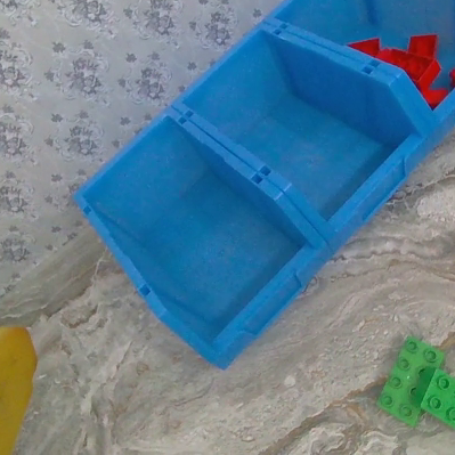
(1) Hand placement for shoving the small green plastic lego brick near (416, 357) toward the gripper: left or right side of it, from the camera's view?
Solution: Right.
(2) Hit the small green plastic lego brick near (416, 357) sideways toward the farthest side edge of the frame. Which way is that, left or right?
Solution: Left.
